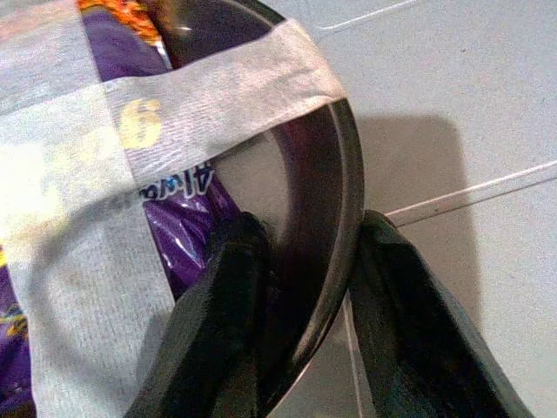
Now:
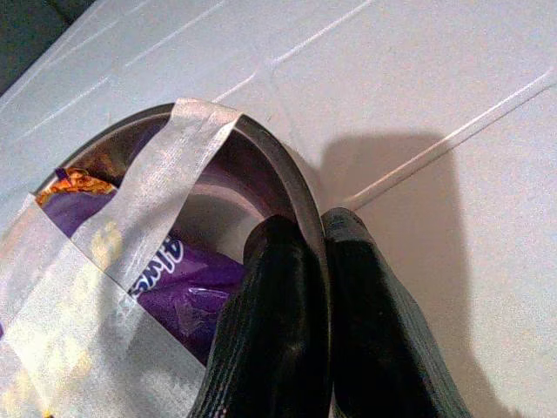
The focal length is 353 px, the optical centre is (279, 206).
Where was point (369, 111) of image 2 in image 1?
[440, 110]
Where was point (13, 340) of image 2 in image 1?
out of view
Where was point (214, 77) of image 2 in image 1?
hidden
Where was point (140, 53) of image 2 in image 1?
out of view
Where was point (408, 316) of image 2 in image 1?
on the gripper
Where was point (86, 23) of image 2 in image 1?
out of view
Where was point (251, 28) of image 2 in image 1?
out of view
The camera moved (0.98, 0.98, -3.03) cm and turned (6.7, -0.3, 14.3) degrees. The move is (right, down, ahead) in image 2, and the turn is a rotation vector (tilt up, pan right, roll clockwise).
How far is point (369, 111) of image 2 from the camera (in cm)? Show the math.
Same point in image 1: (440, 110)
Lens distortion: small
Corrected for the turn = (440, 110) rotated by (-6.7, 0.3, -14.3) degrees = (414, 117)
Parallax in x = 414 - 369 = 45 px
Pixels from centre = 414 - 279 = 135 px
Depth = (focal length * move right - pixels from centre * move ahead) / parallax = (353 * 0.98 - 135 * (-3.03)) / 45 = (345.94 - (-409.05)) / 45 = 754.99 / 45 = 16.8 cm
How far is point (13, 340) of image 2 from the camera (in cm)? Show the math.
Same point in image 1: out of view, so can't triangulate
Depth ~ 12.0 cm
